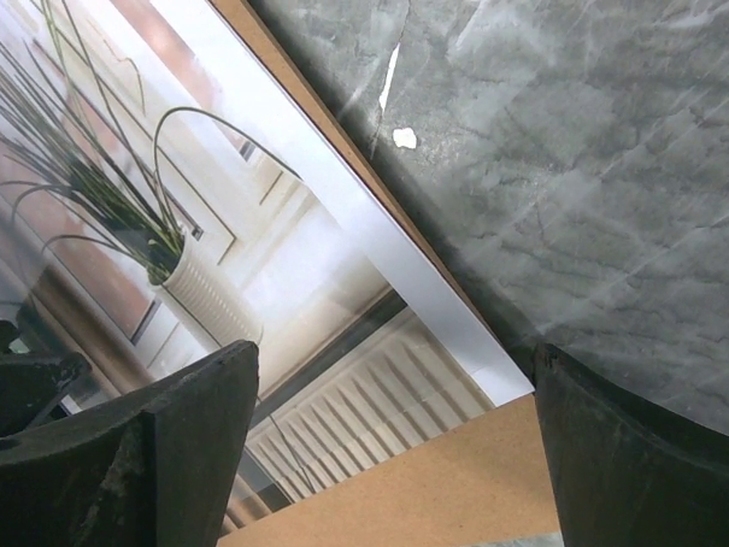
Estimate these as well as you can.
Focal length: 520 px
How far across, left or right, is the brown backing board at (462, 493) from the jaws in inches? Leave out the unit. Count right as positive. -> 0.9
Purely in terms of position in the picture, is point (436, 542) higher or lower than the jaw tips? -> lower
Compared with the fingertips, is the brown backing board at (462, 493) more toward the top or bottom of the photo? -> bottom
